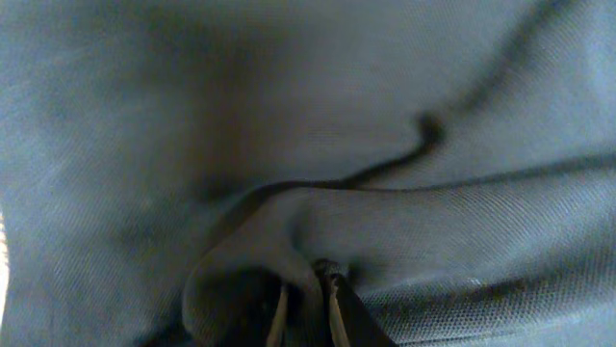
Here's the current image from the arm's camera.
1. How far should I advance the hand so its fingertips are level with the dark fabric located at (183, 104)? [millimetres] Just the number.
40
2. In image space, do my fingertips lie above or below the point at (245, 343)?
above
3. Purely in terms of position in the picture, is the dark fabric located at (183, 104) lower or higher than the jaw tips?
higher
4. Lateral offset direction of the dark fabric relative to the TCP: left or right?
left
